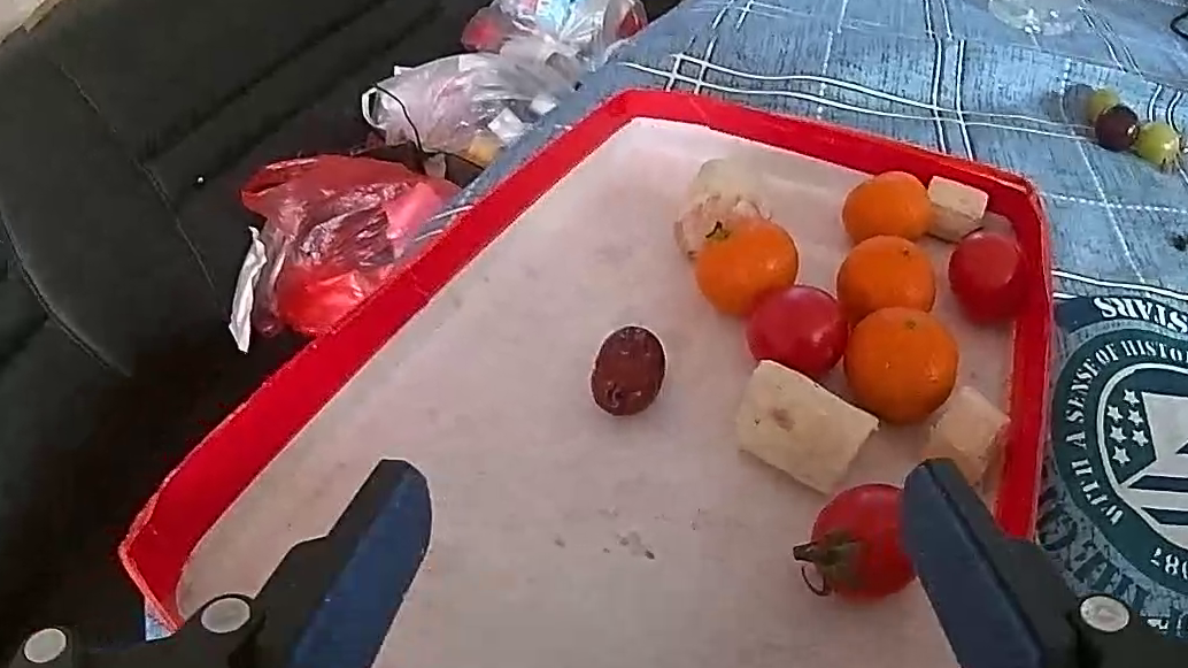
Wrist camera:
Question: Cropping steadily from the left border, which object starts losing pixels first: the stemmed tomato at (857, 542) or the dark date?
A. the dark date B. the stemmed tomato
Answer: A. the dark date

Question: If you read the image row by row starting at the top edge, which of the stemmed tomato at (857, 542) or the dark date comes up first?
A. the stemmed tomato B. the dark date
Answer: B. the dark date

Question: Would denying that the dark date is to the right of the stemmed tomato at (857, 542) be a mistake?
A. no B. yes
Answer: A. no

